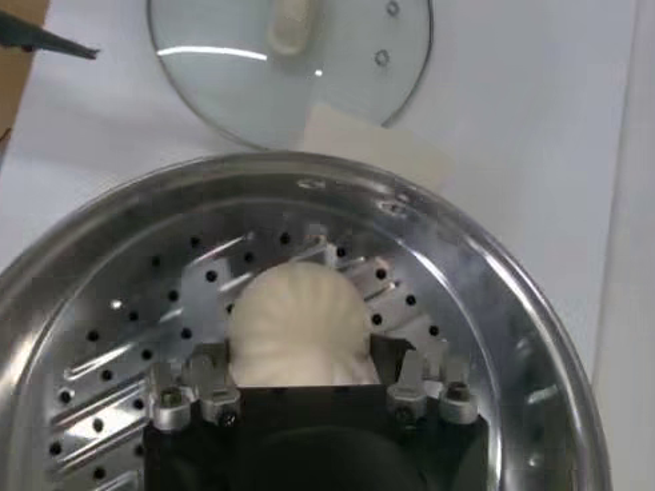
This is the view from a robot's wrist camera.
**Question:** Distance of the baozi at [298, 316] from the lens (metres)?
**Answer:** ~0.233 metres

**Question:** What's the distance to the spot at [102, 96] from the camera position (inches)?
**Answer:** ~15.7 inches

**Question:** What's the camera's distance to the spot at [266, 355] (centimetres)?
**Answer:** ~22.8 centimetres

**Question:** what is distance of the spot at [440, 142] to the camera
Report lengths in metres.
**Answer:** ~0.462 metres

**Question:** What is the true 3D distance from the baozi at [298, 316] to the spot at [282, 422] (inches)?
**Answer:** ~3.6 inches

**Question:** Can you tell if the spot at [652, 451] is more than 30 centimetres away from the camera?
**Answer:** yep

